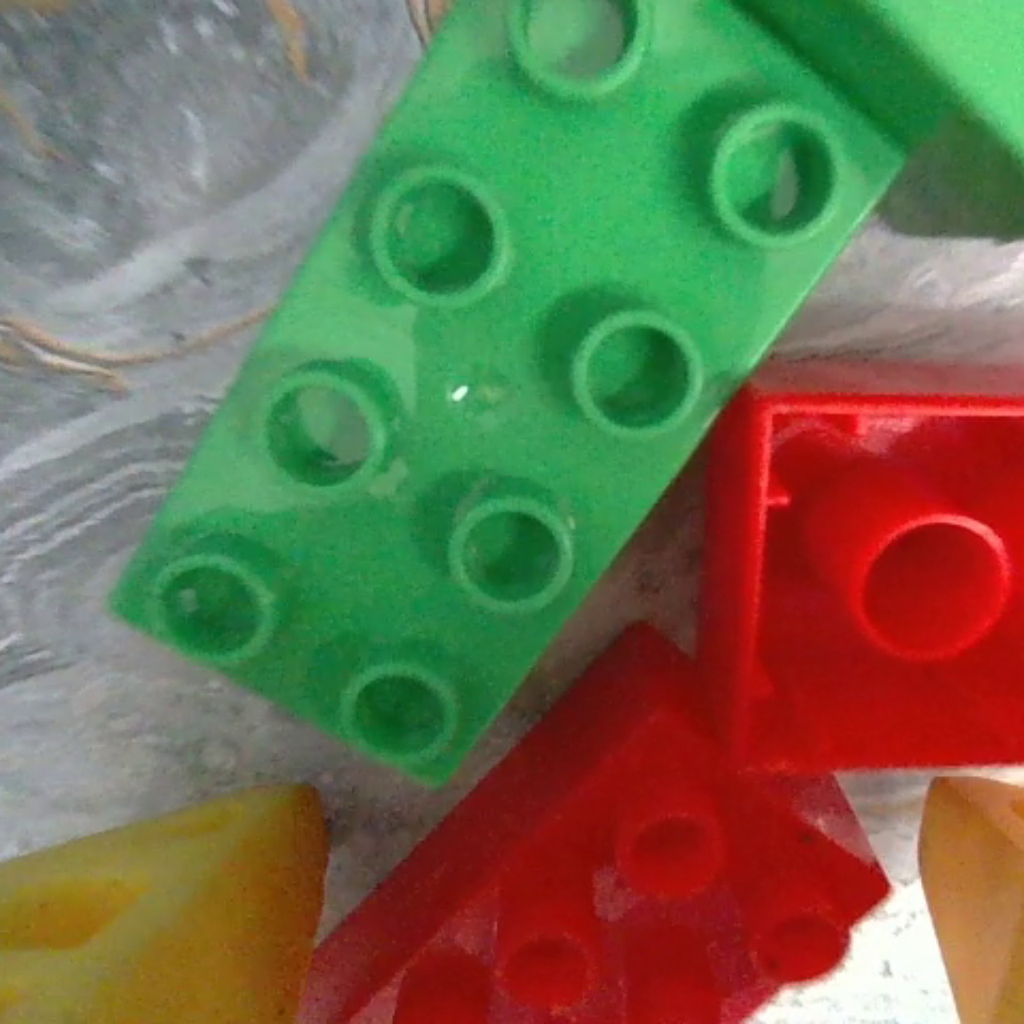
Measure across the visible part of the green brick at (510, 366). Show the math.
True size ≈ 3.0 cm
Opposite edges: (324, 229), (667, 483)
Apparent size = √((667 - 324)² + (483 - 229)²) = 427 px
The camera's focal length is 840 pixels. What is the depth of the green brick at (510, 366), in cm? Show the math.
Depth = focal length × true size / apparent size = 840 × 3.0 / 427 = 5.9 cm
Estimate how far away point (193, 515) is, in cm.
6.4
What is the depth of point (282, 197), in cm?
7.5
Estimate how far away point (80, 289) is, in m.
0.076
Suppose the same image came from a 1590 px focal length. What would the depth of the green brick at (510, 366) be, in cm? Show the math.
Depth = focal length × true size / apparent size = 1590 × 3.0 / 427 = 11.2 cm
